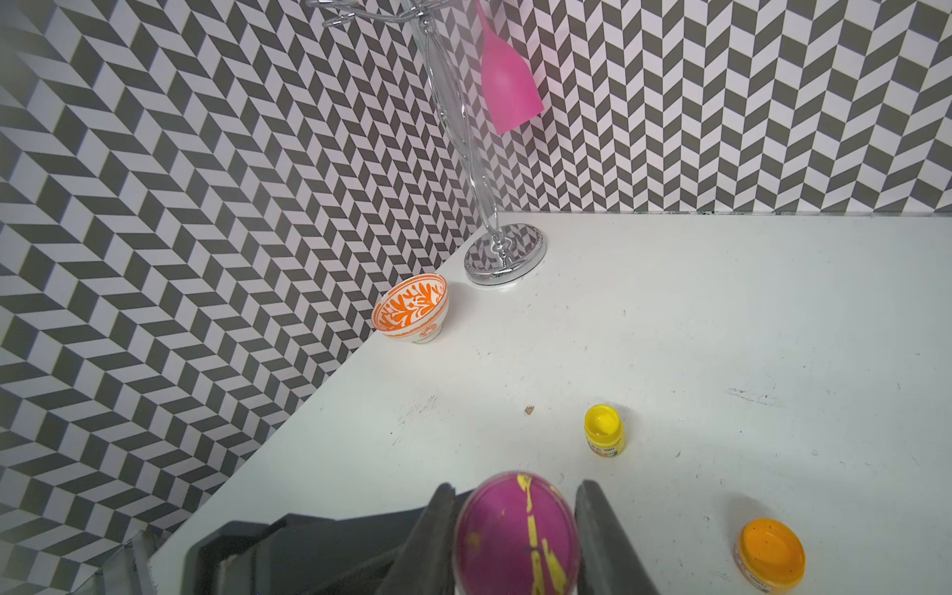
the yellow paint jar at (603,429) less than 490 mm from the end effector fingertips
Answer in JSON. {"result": true}
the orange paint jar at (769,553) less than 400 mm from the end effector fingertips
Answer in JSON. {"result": true}
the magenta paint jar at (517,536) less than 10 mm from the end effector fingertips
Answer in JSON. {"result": false}
